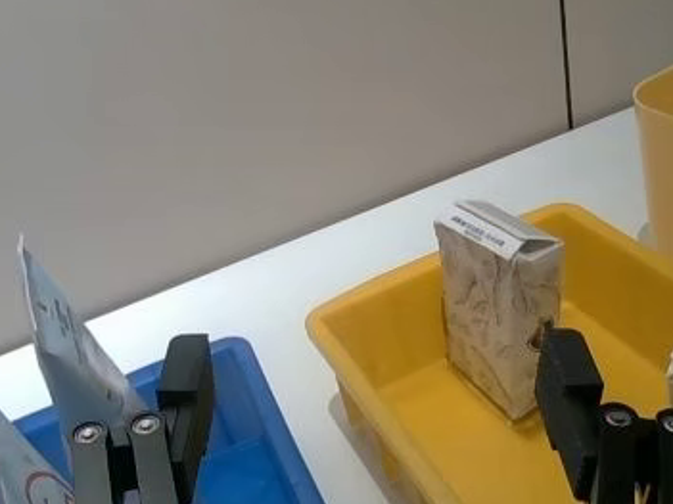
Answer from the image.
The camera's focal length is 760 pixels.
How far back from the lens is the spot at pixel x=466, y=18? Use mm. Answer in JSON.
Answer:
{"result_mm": 609}
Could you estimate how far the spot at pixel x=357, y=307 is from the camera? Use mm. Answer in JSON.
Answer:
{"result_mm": 437}
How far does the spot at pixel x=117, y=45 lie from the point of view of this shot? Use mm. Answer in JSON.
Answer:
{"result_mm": 493}
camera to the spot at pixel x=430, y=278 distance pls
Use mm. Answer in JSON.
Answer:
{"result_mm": 449}
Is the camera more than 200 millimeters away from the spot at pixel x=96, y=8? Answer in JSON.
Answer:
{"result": true}
